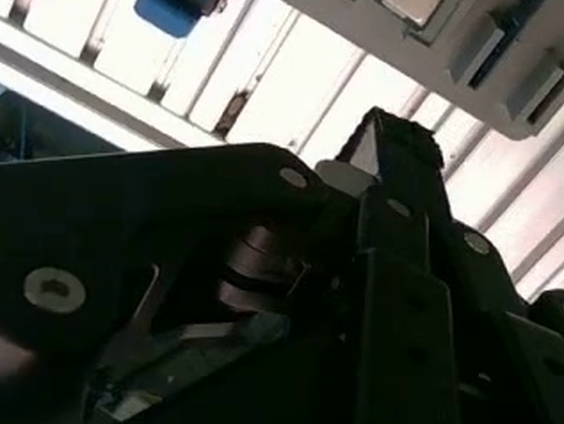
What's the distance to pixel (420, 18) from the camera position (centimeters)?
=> Approximately 33.2 centimeters.
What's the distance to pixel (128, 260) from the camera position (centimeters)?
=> Approximately 9.6 centimeters.
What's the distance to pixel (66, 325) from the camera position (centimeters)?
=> Approximately 7.8 centimeters.
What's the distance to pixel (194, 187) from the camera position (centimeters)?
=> Approximately 10.7 centimeters.
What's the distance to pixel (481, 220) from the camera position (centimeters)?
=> Approximately 41.0 centimeters.
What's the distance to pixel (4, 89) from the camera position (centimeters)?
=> Approximately 131.9 centimeters.
